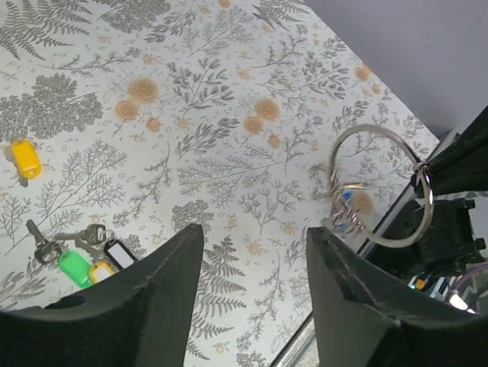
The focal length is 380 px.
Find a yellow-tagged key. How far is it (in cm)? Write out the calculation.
Pixel: (25, 157)
Endpoints: (19, 140), (33, 178)
Size in pixels = sqrt((33 - 19)^2 + (178 - 140)^2) = 40 px
Real size: about 4.7 cm
Distance = focal length * real size / size in pixels = 380 * 4.7 / 40 = 44.6 cm
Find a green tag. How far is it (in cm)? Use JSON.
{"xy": [73, 264], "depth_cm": 40.6}
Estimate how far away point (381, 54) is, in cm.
73.2
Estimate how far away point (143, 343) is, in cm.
7.4
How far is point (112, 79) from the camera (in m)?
0.51
